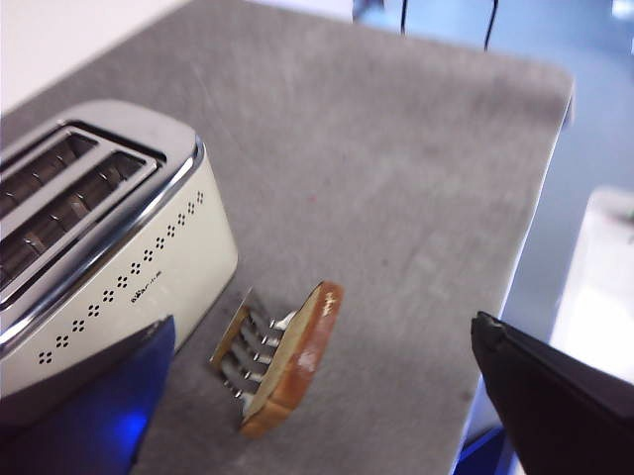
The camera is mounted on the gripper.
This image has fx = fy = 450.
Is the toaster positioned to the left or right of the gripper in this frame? left
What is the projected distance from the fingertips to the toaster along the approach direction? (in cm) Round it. 17 centimeters
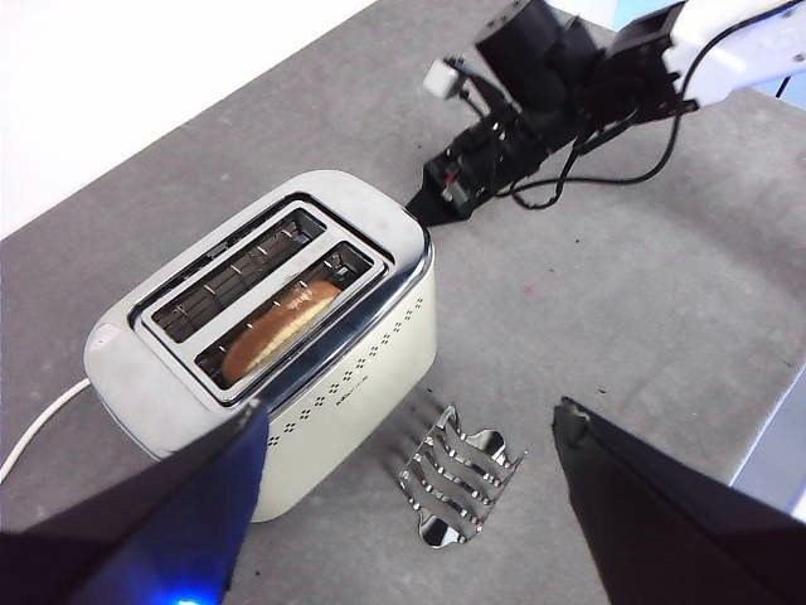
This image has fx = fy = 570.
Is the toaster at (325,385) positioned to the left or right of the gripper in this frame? left
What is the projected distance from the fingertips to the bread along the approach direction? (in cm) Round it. 27 centimeters
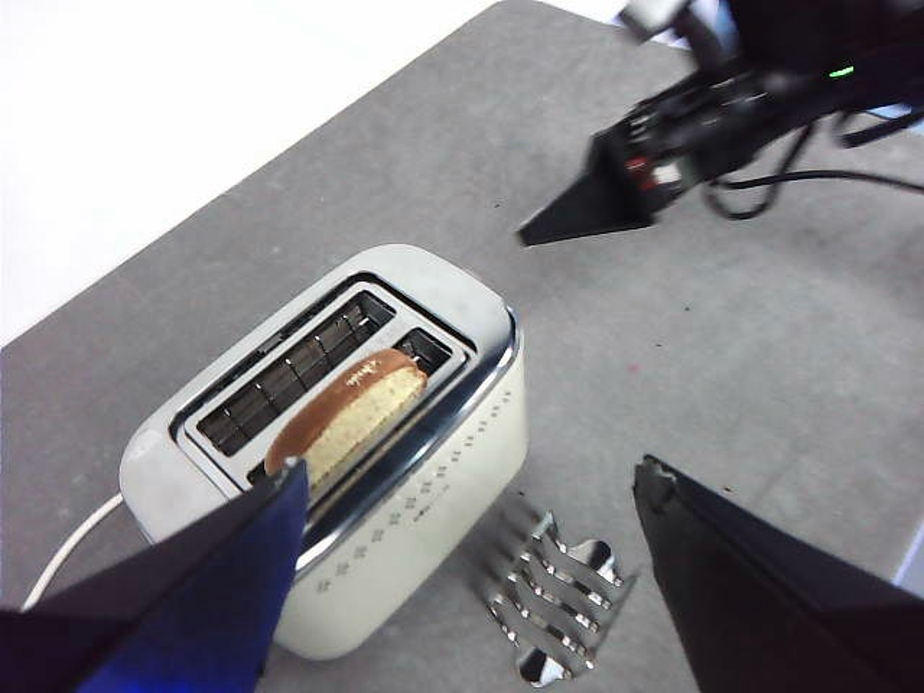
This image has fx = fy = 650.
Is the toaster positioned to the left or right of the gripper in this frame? left
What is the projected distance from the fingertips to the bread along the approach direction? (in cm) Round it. 21 centimeters
